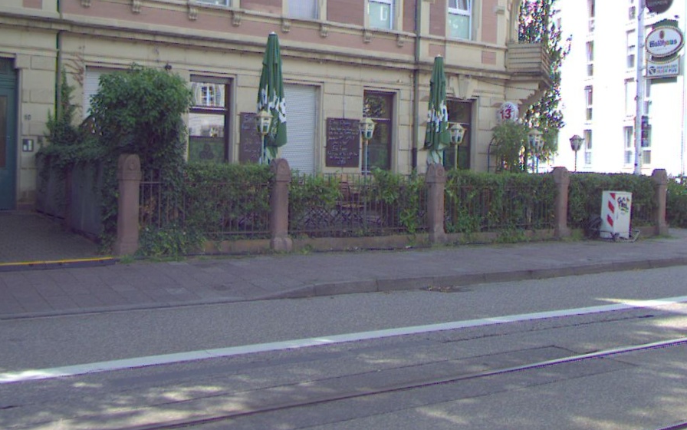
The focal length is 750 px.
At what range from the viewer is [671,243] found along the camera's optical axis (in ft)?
51.2

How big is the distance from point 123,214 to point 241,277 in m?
2.21

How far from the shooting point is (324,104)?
20.1 metres

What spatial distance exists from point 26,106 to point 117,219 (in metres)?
6.19

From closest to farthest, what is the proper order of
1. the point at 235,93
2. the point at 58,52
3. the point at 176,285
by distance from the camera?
the point at 176,285, the point at 58,52, the point at 235,93

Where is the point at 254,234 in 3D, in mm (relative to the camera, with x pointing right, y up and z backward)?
(-1468, -311, -12304)

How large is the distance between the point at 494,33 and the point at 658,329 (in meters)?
17.1

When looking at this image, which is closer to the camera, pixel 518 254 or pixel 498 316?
pixel 498 316

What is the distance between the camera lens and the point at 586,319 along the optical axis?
802 centimetres

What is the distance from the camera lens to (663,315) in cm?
831

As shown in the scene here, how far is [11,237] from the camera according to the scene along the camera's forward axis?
38.8 ft

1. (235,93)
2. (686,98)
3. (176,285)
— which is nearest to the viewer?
(176,285)

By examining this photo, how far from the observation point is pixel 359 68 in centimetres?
2064

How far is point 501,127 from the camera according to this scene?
22081 mm

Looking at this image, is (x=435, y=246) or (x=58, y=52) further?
(x=58, y=52)

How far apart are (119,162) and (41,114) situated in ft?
19.6

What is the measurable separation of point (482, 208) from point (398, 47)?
7.45 metres

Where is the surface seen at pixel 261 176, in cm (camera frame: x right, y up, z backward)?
(-137, 61, -1236)

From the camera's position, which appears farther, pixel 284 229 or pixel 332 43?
pixel 332 43

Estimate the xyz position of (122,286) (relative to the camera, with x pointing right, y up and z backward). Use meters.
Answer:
(-2.71, -0.84, -9.03)

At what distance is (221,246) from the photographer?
39.0 ft

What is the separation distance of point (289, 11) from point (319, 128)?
10.1 ft

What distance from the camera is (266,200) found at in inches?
490
